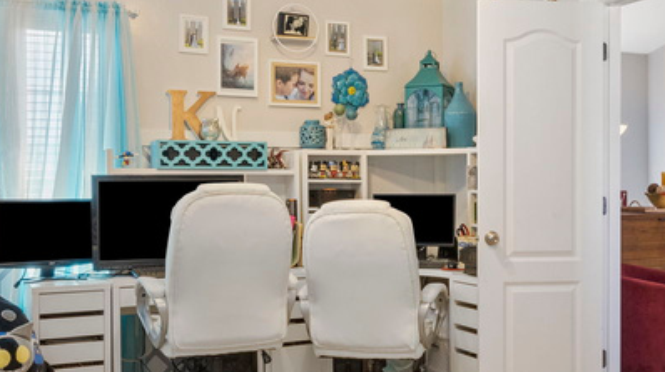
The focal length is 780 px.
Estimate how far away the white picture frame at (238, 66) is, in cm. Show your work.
Edge pixels: (238, 38), (238, 95)
Actual size ~ 33.9 cm
Apparent size = 95 - 38 = 57 px
Depth = focal length * actual size / apparent size = 780 * 33.9 / 57 = 463.9 cm
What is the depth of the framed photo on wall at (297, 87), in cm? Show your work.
Edge pixels: (269, 84), (320, 84)
Actual size ~ 31.2 cm
Apparent size = 320 - 269 = 51 px
Depth = focal length * actual size / apparent size = 780 * 31.2 / 51 = 477.2 cm
